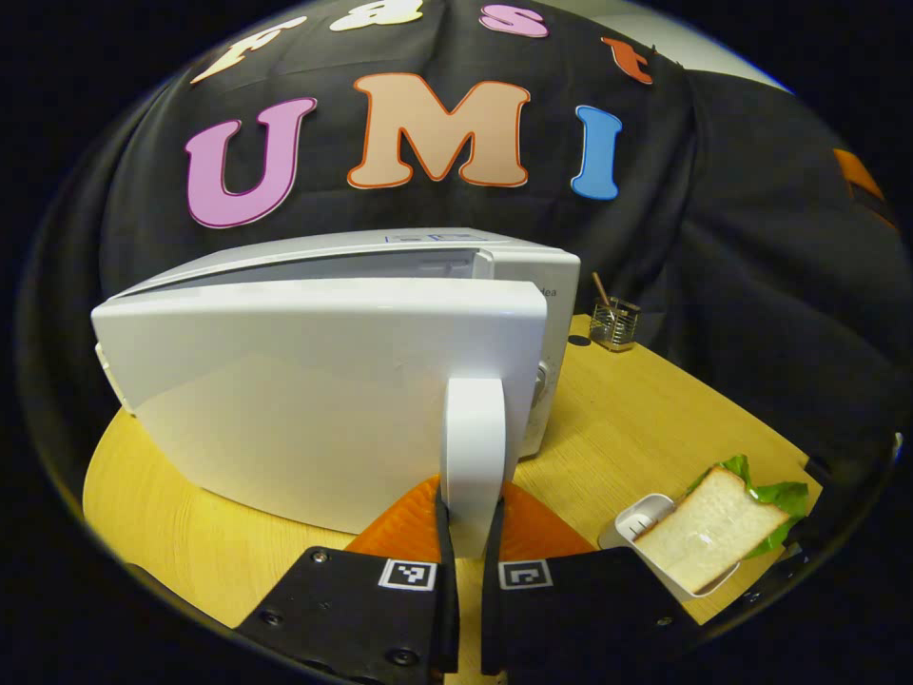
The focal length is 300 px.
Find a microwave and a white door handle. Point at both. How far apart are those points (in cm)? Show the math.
Microwave: at (317, 399), depth ~ 12.8 cm
White door handle: at (475, 447), depth ~ 10.3 cm
Gap across the image ~ 7.5 cm
Depth gap = 12.8 - 10.3 = 2.5 cm
Total distance = sqrt(gap across the image**2 + depth gap**2) = sqrt(7.5**2 + 2.5**2) = 7.9 cm
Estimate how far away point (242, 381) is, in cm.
12.1
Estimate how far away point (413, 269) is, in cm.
19.1
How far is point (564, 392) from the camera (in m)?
0.43
